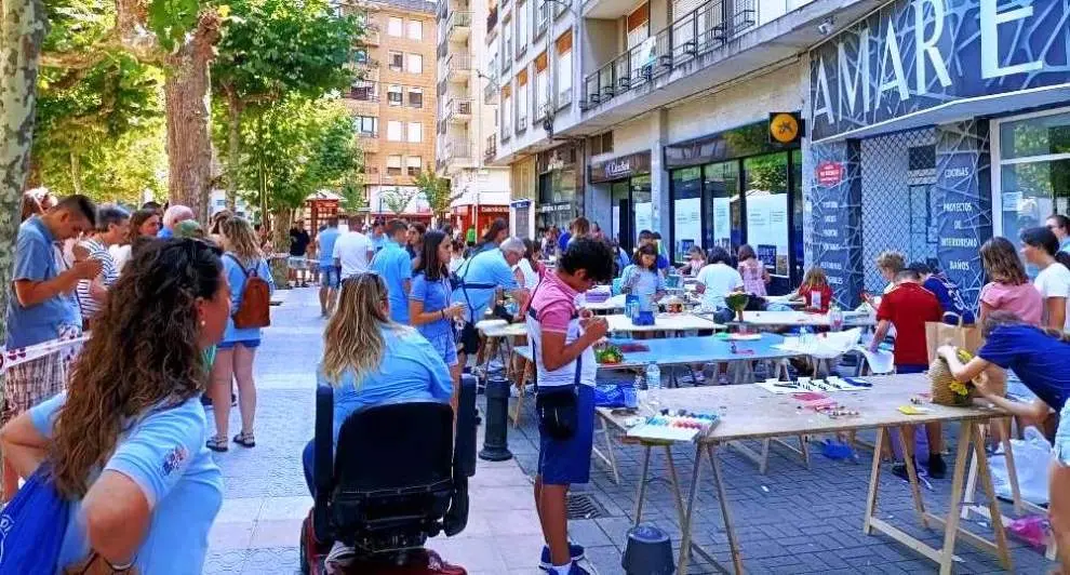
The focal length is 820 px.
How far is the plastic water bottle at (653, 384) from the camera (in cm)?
545.3
